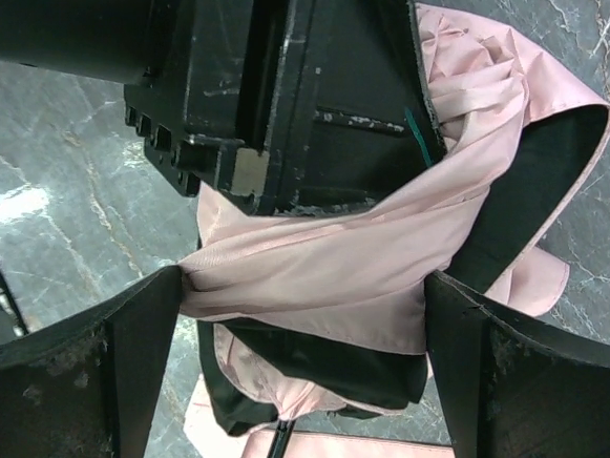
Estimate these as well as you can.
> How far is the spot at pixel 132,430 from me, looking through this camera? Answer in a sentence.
The depth is 0.108 meters.
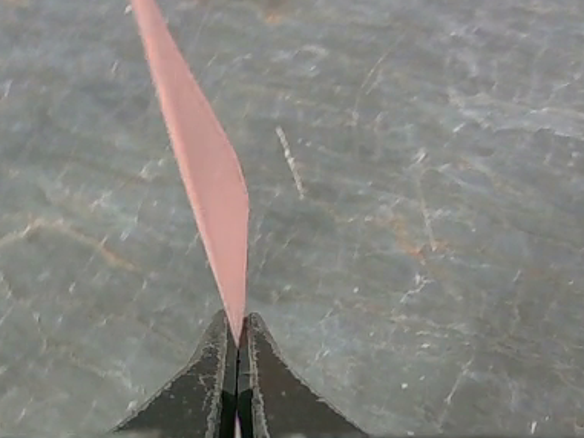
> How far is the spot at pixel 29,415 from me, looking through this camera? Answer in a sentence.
The depth is 0.299 meters.
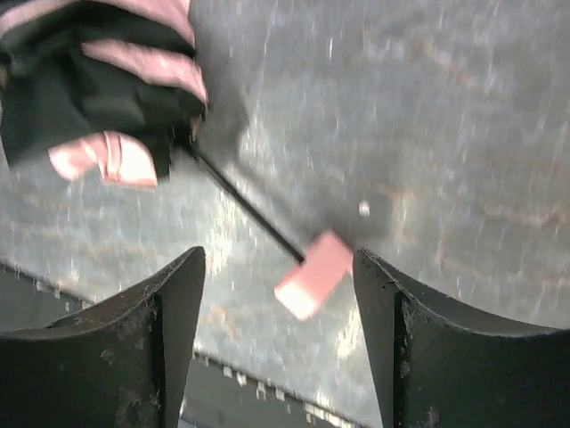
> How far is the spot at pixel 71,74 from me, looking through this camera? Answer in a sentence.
The depth is 0.173 meters.
